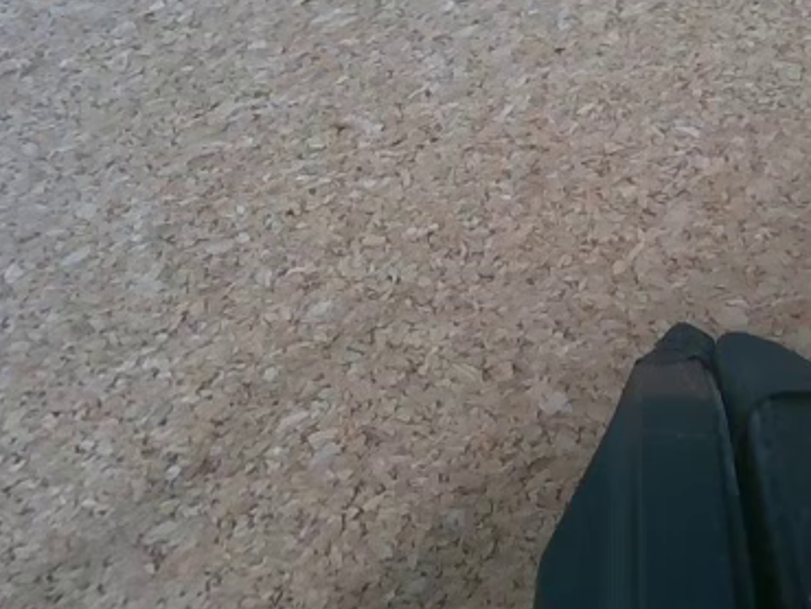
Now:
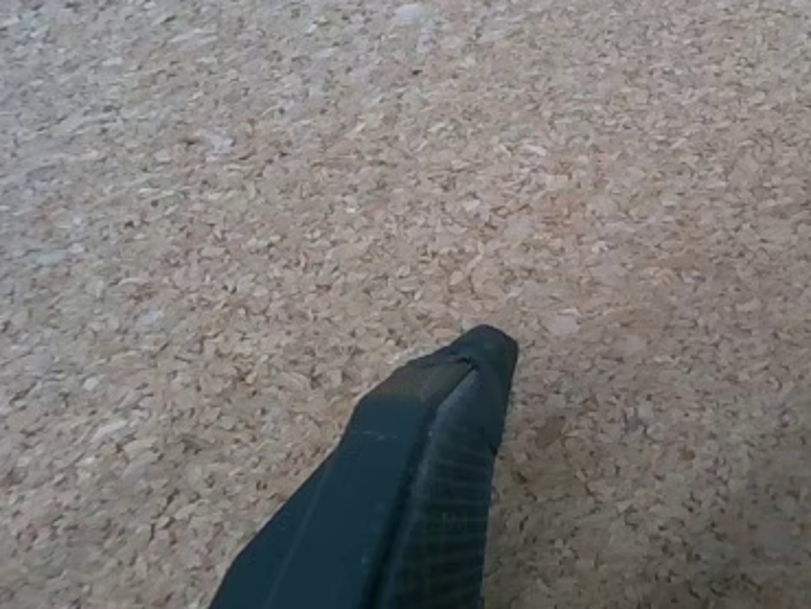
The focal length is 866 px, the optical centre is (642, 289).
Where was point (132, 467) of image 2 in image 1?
[318, 458]
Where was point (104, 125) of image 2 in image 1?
[255, 112]
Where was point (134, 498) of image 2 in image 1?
[323, 488]
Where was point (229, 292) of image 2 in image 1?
[393, 282]
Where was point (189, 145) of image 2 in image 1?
[340, 131]
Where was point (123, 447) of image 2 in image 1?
[307, 438]
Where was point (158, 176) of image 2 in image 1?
[313, 163]
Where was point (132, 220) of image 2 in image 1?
[292, 208]
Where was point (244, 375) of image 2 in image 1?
[416, 367]
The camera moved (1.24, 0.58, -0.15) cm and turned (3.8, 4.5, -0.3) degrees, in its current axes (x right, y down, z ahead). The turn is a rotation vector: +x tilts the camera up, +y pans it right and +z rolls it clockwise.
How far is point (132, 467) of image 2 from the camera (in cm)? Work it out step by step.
Match in image 1: (318, 458)
Lens distortion: small
Without the rotation = (318, 458) rotated by (-3.8, -4.5, 0.3) degrees = (231, 523)
Parallax in x = 231 − 132 = 99 px
Pixels from centre = 231 − 642 = -411 px
Depth = (focal length × move right − pixels from centre × move ahead) ÷ parallax = (866 × 1.24 − (-411) × (-0.15)) ÷ 99 = (1073.84 − 61.65) ÷ 99 = 1012.19 ÷ 99 = 10.2 cm
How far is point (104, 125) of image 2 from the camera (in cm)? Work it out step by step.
Match in image 1: (255, 112)
Lens distortion: too large to triangulate
Depth ≈ 12.9 cm
